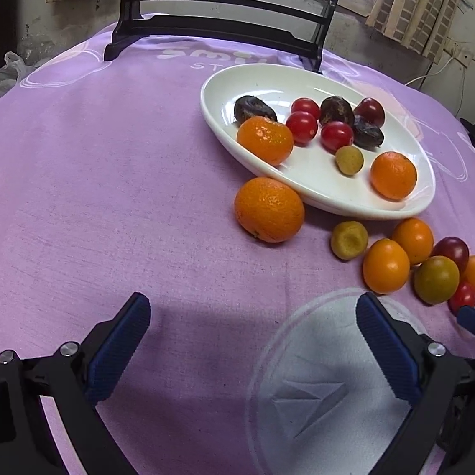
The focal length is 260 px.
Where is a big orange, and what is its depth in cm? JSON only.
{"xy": [269, 208], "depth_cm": 14.5}
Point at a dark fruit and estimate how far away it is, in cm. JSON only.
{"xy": [248, 106], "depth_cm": 21.3}
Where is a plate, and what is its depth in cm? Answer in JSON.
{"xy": [310, 171], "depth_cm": 21.2}
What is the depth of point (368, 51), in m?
0.816
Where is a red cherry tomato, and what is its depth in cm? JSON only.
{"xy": [336, 133], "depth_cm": 22.1}
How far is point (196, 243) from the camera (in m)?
0.159
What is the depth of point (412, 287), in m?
0.174
